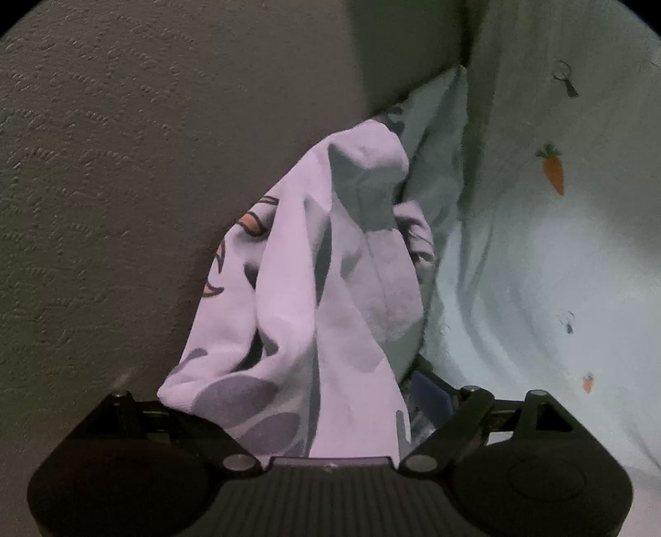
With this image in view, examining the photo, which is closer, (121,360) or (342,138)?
(121,360)

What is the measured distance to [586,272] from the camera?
0.418 m

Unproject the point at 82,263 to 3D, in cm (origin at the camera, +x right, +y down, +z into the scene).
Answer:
(-9.2, -1.3, 8.7)

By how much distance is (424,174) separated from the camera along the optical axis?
0.283 meters

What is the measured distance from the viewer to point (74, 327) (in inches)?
3.59

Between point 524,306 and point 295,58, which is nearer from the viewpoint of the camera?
point 295,58

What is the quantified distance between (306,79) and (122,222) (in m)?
0.123

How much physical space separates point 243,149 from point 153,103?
54 millimetres

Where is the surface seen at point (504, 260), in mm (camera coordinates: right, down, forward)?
(329, -71, 523)

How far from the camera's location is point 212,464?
0.196 feet

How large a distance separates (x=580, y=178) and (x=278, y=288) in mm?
491

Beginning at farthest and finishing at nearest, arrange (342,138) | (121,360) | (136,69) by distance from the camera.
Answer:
1. (342,138)
2. (121,360)
3. (136,69)

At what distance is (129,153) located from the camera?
0.087 meters

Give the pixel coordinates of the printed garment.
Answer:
(314, 289)

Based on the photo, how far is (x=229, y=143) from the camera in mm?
124

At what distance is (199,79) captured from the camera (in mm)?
95

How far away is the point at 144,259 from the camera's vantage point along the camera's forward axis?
112mm

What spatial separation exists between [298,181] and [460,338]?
0.699 metres
